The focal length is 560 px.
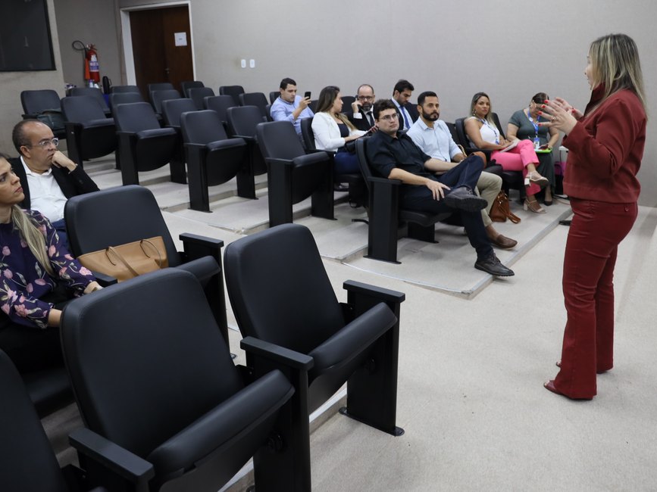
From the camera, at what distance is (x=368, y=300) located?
77.5 inches

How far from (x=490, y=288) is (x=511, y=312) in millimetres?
355

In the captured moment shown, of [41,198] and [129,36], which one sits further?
[129,36]

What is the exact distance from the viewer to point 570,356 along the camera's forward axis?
223cm

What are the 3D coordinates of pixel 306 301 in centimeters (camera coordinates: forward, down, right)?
(190, 19, -7)

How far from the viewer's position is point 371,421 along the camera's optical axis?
2.10 metres

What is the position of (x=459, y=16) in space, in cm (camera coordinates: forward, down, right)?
(654, -270, 154)

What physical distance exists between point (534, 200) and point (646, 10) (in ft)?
7.36

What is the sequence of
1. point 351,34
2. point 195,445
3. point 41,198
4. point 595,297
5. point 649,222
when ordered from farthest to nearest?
point 351,34 > point 649,222 > point 41,198 > point 595,297 > point 195,445

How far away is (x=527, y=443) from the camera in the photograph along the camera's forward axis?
6.61ft

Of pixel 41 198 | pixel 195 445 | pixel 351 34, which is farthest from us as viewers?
pixel 351 34

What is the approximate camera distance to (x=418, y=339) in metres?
2.80

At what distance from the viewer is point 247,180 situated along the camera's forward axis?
5.39 m

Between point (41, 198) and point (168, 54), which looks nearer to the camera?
point (41, 198)

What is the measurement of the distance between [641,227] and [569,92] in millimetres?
1775

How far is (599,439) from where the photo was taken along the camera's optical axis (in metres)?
2.03

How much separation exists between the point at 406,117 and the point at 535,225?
5.63 feet

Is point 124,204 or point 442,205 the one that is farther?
point 442,205

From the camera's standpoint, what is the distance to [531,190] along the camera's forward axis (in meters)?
5.22

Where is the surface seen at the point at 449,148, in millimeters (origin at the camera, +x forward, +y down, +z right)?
(4624, -807, 1006)

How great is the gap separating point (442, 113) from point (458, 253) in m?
3.37

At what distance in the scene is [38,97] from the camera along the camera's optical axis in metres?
6.69

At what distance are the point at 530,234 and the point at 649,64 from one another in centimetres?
251
